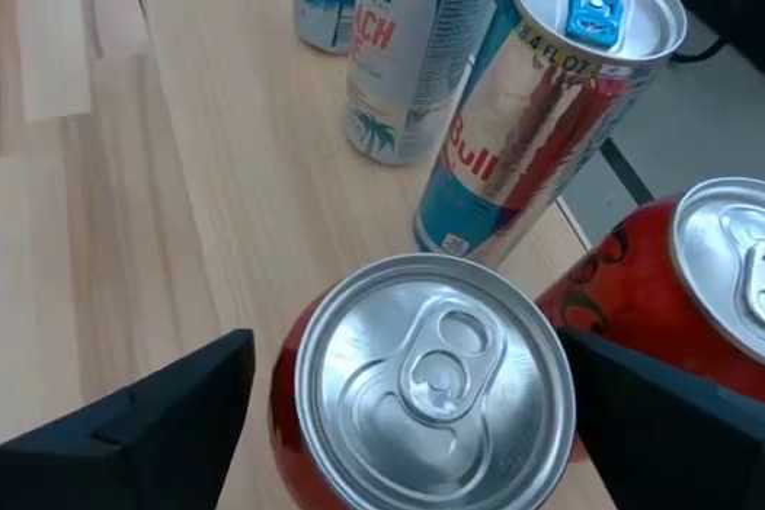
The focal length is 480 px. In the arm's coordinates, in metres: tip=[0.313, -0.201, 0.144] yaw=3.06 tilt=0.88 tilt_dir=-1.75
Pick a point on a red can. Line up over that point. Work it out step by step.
Red can: pixel (429, 379)
Spot straight below the gripper: (411, 345)
Gap right in the image ≈ -0.001 m
Gap up in the image ≈ -0.013 m
Image right, in the arm's axes = (cos(yaw), sin(yaw)) = (cos(3.06), sin(3.06)) = (-0.997, 0.082)
Image up, in the arm's axes = (-sin(yaw), cos(yaw)) = (-0.082, -0.997)
Move = gap right · image right + gap up · image up = -0.001 · (-0.997, 0.082) + (-0.013) · (-0.082, -0.997) = (0.002, 0.013) m
Goal = tip + move = (0.313, -0.201) + (0.002, 0.013) = (0.315, -0.188) m
Length of the move = √(0.002² + 0.013²) = 0.013 m
Lined up before the move (within 0.02 m)? 0.013 < 0.02, so yes
